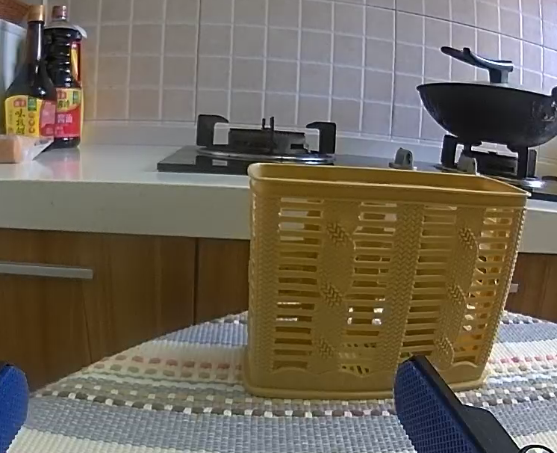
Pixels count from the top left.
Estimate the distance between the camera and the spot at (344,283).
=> Approx. 0.272 m.
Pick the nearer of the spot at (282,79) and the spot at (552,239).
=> The spot at (552,239).
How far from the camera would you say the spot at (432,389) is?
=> Approx. 0.093 m.
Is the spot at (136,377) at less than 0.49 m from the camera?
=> Yes.
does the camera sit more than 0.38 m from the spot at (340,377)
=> No.
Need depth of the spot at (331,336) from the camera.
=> Approx. 0.282 m.
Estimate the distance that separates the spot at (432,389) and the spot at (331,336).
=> Approx. 0.192 m.
